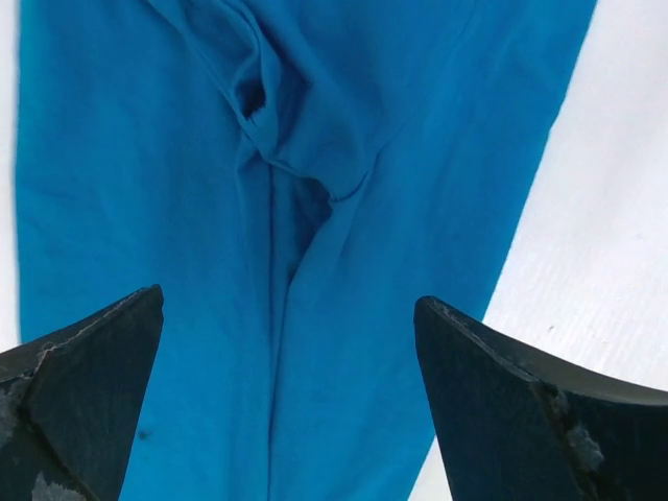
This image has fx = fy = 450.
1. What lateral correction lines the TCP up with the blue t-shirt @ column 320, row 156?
1.4 centimeters right
